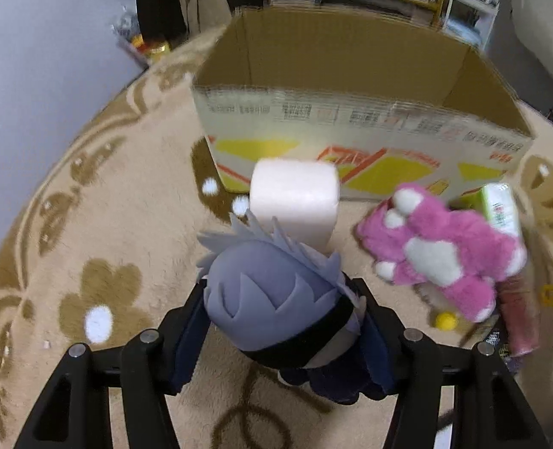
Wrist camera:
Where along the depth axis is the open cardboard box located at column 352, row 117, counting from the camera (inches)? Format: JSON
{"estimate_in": 5.1}
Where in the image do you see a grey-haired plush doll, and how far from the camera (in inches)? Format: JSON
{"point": [280, 301], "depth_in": 3.2}
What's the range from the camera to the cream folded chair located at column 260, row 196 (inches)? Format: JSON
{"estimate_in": null}
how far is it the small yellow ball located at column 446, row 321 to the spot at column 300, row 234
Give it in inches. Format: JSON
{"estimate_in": 5.1}
